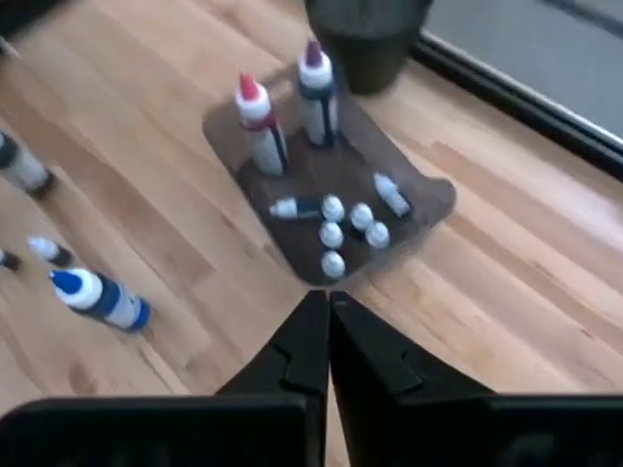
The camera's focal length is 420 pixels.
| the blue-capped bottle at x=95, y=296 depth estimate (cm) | 31 |
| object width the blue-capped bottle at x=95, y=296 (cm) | 3 |
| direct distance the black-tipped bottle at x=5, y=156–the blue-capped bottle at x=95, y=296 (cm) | 19 |
